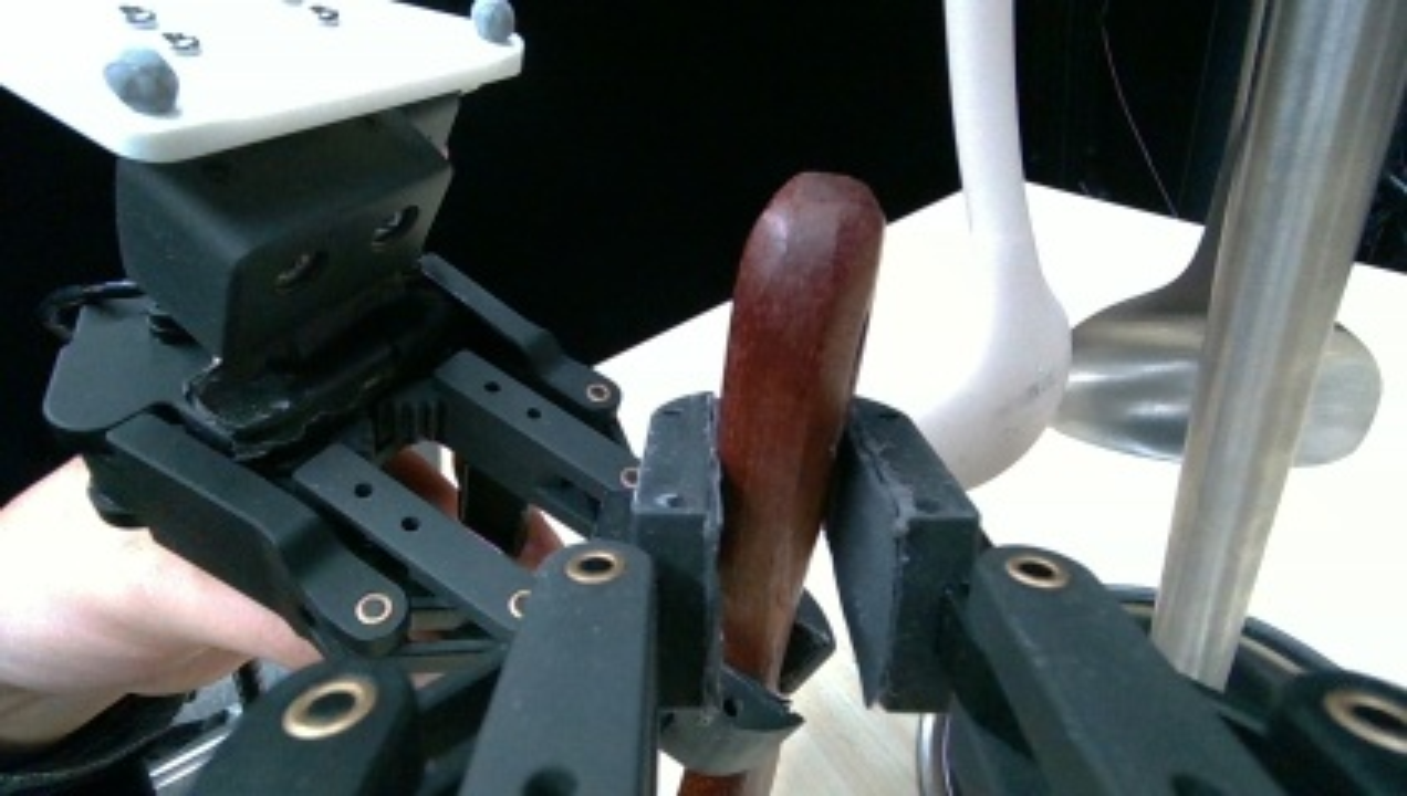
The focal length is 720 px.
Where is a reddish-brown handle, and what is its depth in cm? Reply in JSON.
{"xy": [804, 290], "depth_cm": 7.6}
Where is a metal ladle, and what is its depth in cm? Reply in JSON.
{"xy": [1129, 323], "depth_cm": 19.6}
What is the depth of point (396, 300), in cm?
14.3
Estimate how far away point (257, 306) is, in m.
0.111
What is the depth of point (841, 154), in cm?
121.7
